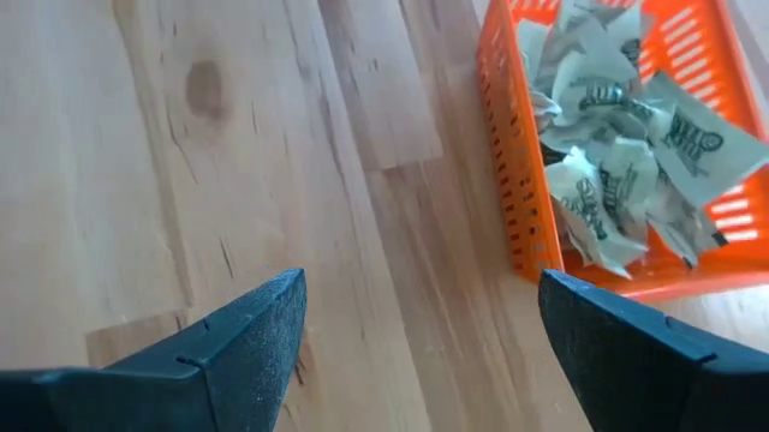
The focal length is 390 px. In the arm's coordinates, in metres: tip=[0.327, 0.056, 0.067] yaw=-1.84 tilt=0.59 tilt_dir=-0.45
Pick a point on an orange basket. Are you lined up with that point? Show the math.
Orange basket: at (690, 43)
Spot straight below the gripper: (392, 292)
Gap right in the image ≈ 0.146 m
Gap up in the image ≈ 0.122 m
Image right, in the arm's axes = (cos(yaw), sin(yaw)) = (cos(-1.84), sin(-1.84)) = (-0.266, -0.964)
Image up, in the arm's axes = (-sin(yaw), cos(yaw)) = (0.964, -0.266)
Move = gap right · image right + gap up · image up = 0.146 · (-0.266, -0.964) + 0.122 · (0.964, -0.266) = (0.079, -0.173) m
New position = tip + move = (0.327, 0.056) + (0.079, -0.173) = (0.406, -0.117) m
Length of the move = √(0.079² + (-0.173)²) = 0.190 m
Lined up (within 0.02 m)? 0.190 ≥ 0.02, so no
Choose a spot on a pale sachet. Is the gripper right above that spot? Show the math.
Pale sachet: at (709, 155)
Spot straight below the gripper: (392, 292)
Gap right in the image ≈ 0.135 m
Gap up in the image ≈ 0.059 m
Image right, in the arm's axes = (cos(yaw), sin(yaw)) = (cos(-1.84), sin(-1.84)) = (-0.266, -0.964)
Image up, in the arm's axes = (-sin(yaw), cos(yaw)) = (0.964, -0.266)
Move = gap right · image right + gap up · image up = 0.135 · (-0.266, -0.964) + 0.059 · (0.964, -0.266) = (0.021, -0.146) m
New position = tip + move = (0.327, 0.056) + (0.021, -0.146) = (0.348, -0.090) m
Length of the move = √(0.021² + (-0.146)²) = 0.148 m
Lined up (within 0.02 m)? 0.148 ≥ 0.02, so no
